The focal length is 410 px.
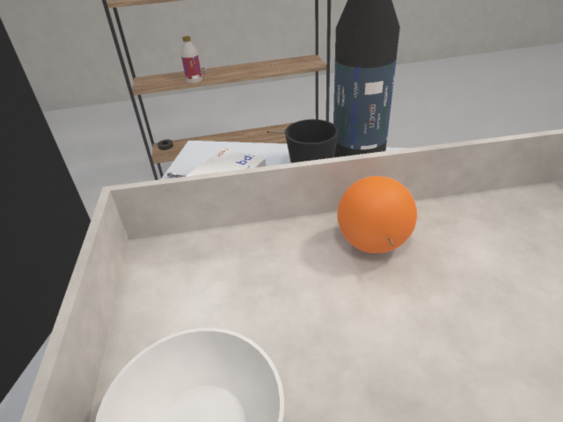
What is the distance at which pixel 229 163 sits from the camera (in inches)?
22.41

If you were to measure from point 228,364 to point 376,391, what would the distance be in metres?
0.12

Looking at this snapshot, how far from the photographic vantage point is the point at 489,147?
0.48m

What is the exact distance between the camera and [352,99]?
0.51 meters

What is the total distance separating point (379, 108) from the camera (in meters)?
0.52

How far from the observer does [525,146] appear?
0.49 meters

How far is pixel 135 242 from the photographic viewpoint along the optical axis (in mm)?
485

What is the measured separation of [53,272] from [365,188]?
639mm

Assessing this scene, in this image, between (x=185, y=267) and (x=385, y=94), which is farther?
(x=385, y=94)

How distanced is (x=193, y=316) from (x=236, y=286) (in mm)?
53

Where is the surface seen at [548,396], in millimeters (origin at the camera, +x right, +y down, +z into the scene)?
(206, 143, 315)

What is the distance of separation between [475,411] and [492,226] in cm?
23.1

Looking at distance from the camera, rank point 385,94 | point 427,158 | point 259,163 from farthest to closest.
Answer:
1. point 259,163
2. point 385,94
3. point 427,158

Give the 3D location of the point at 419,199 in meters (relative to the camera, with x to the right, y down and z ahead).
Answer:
(0.174, -0.015, 0.518)

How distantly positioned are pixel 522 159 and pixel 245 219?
348 mm

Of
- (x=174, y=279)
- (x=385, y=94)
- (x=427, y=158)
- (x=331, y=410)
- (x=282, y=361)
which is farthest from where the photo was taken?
(x=385, y=94)

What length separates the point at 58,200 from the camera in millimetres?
768

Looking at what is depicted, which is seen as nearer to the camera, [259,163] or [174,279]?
[174,279]

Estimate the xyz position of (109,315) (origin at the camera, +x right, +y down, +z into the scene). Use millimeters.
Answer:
(-166, 100, 394)

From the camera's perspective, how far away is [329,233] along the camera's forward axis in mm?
478

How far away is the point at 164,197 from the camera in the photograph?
460mm

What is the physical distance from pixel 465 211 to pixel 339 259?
0.18 meters

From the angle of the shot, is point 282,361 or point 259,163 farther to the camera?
point 259,163
